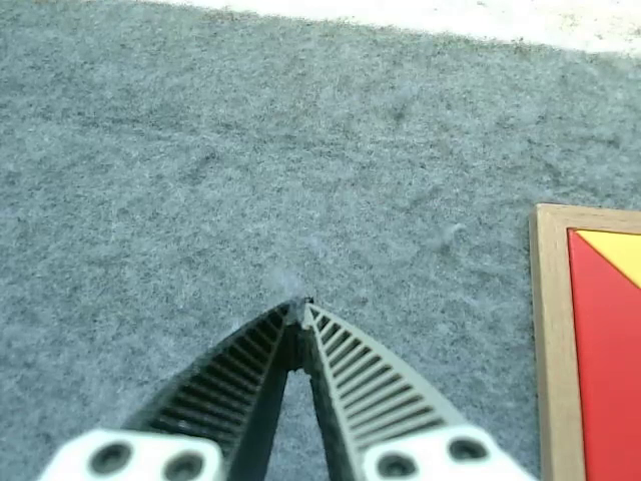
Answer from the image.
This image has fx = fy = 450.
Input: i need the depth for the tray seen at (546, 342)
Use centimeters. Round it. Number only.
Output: 15
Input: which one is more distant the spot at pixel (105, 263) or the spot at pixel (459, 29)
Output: spot at pixel (459, 29)
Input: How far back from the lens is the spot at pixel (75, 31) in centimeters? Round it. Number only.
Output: 24
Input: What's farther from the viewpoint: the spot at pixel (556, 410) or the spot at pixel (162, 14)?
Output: spot at pixel (162, 14)
